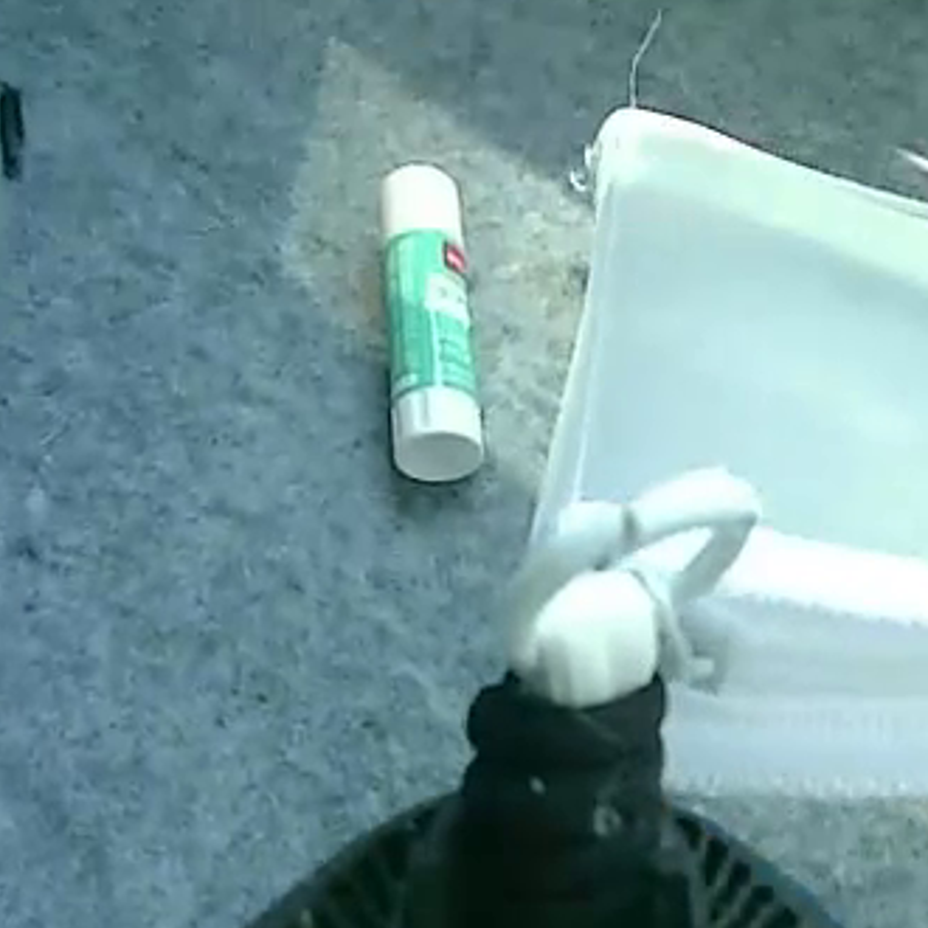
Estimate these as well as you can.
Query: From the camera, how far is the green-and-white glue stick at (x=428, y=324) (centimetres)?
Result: 28.8
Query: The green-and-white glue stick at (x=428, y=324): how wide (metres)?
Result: 0.019
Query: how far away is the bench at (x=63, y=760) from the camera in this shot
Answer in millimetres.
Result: 259
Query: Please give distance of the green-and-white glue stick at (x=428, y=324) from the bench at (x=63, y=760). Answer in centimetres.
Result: 12.2
